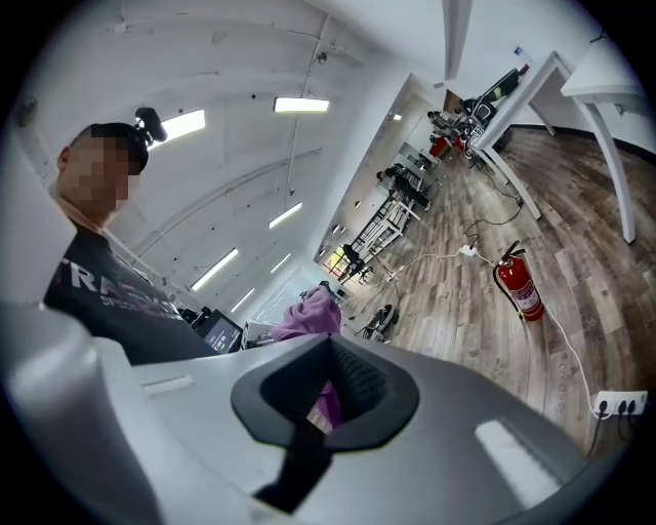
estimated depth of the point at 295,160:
3.5 m
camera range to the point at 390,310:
1.8 m
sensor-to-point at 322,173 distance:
4.5 m
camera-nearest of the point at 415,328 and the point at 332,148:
The point at 415,328
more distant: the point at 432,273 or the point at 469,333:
The point at 432,273
